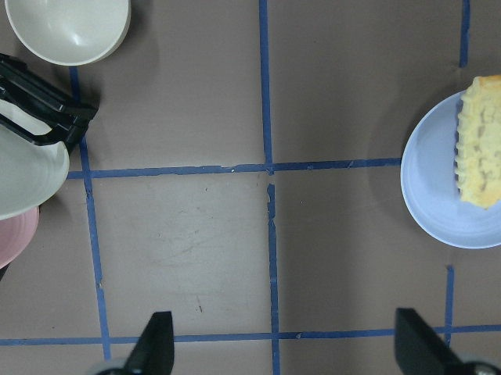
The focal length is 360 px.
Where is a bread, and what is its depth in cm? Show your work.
Pixel: (479, 129)
Edge pixels: (478, 77), (478, 205)
Span in the image = 205 − 77 = 128 px
Actual span ≈ 15.4 cm
Distance from the camera = focal length × actual span / span in the image = 360 × 15.4 / 128 = 43.3 cm
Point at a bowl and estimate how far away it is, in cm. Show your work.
Pixel: (65, 31)
Edge pixels: (16, 32), (126, 32)
Span in the image = 126 − 16 = 110 px
Actual span ≈ 12.2 cm
Distance from the camera = focal length × actual span / span in the image = 360 × 12.2 / 110 = 39.9 cm
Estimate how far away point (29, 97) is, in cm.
43.6
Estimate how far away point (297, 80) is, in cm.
45.4
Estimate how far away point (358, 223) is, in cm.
48.3
